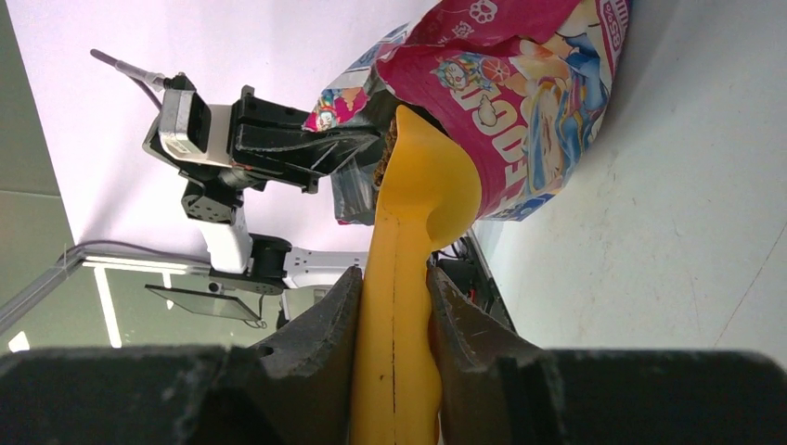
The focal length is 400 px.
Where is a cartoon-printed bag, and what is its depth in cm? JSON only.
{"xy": [501, 64], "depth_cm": 27.4}
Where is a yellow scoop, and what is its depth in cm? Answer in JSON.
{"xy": [430, 189], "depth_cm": 16.2}
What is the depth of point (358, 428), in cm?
8.6
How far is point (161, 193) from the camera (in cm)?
93.9
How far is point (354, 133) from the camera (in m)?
0.338
